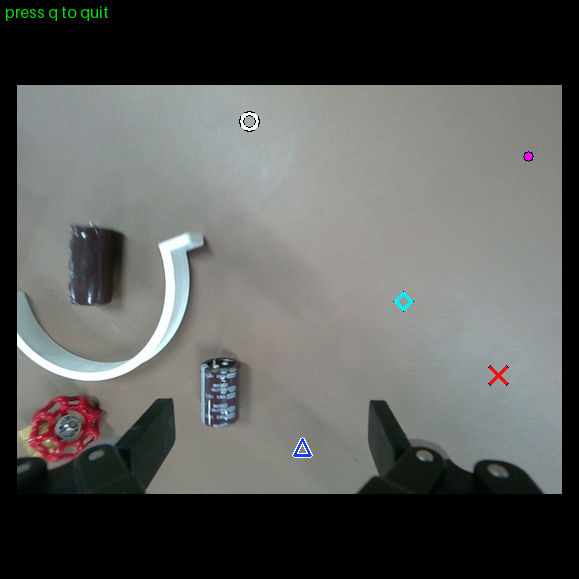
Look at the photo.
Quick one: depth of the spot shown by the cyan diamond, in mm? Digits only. 249
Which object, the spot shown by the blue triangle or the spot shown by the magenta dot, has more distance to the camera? spot shown by the blue triangle
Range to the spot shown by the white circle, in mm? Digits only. 247
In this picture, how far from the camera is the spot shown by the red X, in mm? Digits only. 247
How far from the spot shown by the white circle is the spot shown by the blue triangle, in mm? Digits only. 263
